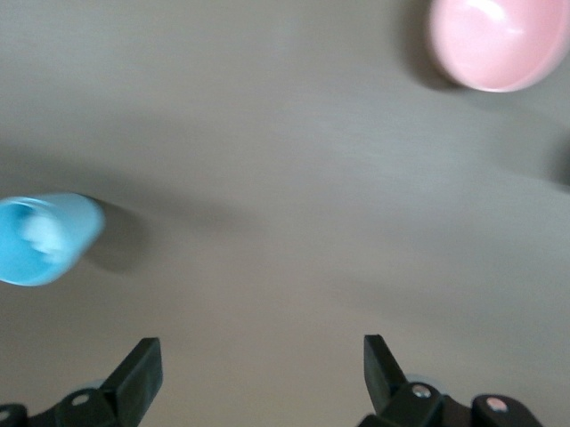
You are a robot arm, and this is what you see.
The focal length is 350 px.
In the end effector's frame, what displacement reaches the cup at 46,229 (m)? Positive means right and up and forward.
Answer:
-0.229, 0.024, 0.186
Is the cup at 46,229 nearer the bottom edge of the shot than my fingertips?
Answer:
no
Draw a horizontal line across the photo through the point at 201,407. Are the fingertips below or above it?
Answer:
above
